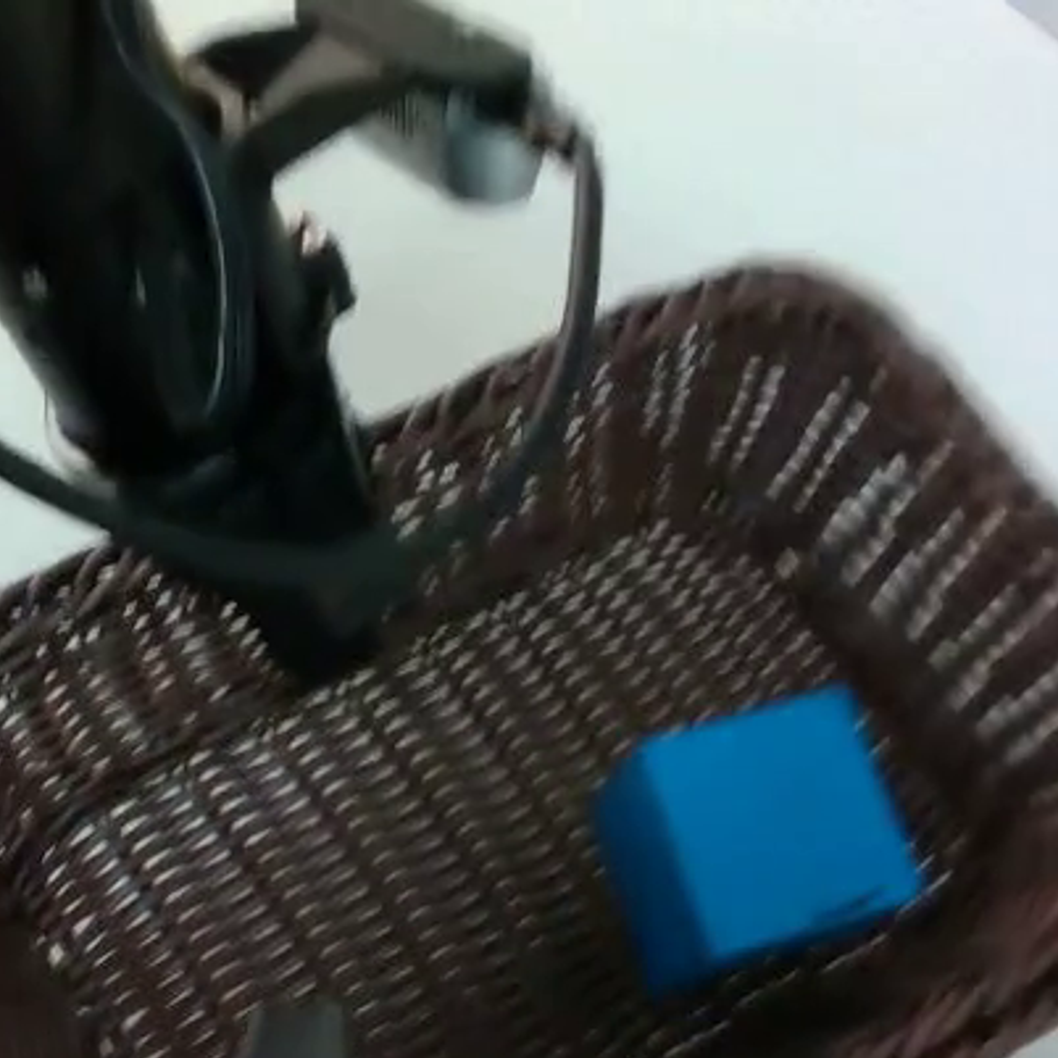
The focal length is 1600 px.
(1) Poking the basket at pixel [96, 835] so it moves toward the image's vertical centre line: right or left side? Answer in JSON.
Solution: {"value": "left"}
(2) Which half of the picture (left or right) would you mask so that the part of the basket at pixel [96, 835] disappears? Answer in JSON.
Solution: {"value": "left"}
